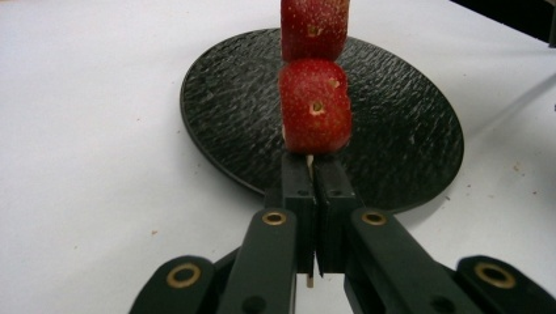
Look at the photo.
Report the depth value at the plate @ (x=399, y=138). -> 210 millimeters
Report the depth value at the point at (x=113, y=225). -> 154 millimeters
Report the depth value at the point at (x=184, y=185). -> 176 millimeters
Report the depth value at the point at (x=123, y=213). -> 159 millimeters
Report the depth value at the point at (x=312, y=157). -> 96 millimeters
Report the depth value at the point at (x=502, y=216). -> 189 millimeters
